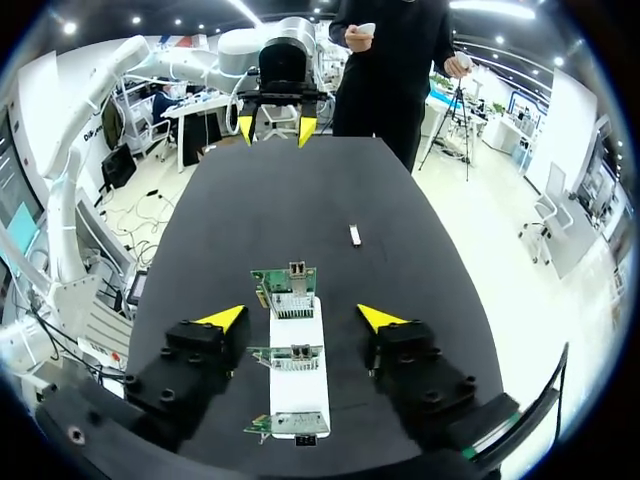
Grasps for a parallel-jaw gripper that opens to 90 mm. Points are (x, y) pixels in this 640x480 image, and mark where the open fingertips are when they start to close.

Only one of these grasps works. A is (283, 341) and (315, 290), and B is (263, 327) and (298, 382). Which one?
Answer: B

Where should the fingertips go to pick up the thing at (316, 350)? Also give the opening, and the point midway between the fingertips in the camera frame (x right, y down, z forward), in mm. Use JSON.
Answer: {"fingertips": [[287, 340], [288, 369]], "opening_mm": 29, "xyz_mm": [-19, 111, 172]}

